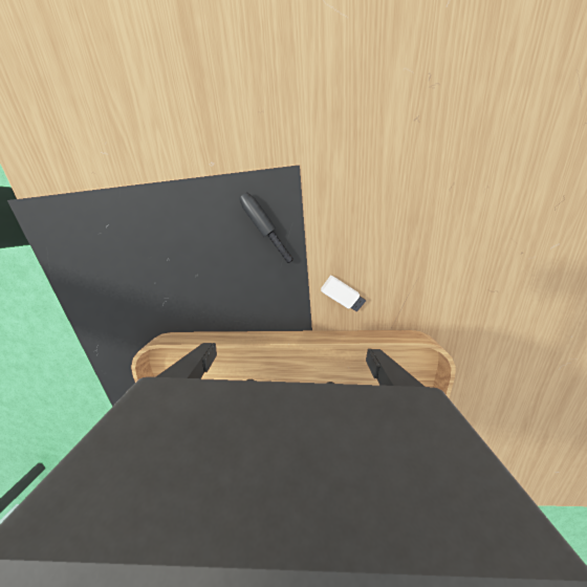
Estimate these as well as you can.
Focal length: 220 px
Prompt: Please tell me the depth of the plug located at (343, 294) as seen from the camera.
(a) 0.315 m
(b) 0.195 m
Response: (b) 0.195 m

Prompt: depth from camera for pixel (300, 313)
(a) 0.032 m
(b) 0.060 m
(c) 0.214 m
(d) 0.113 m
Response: (c) 0.214 m

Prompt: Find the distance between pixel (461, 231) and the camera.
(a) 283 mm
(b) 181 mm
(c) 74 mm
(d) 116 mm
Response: (b) 181 mm

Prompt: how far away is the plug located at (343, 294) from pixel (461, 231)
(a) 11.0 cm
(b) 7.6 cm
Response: (a) 11.0 cm

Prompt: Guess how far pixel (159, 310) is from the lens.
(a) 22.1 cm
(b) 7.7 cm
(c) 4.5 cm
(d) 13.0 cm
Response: (a) 22.1 cm

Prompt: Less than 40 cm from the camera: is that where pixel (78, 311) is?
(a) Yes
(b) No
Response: (a) Yes

